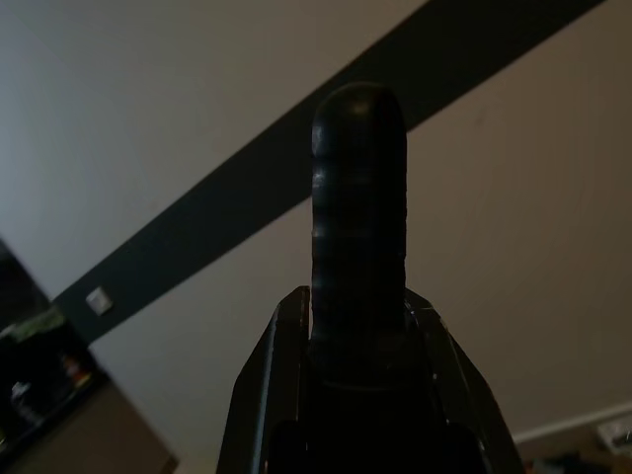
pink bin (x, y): Not visible
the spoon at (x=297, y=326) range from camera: Not visible
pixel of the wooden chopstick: Not found
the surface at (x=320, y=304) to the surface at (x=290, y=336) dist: 10mm
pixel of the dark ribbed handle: (x=357, y=228)
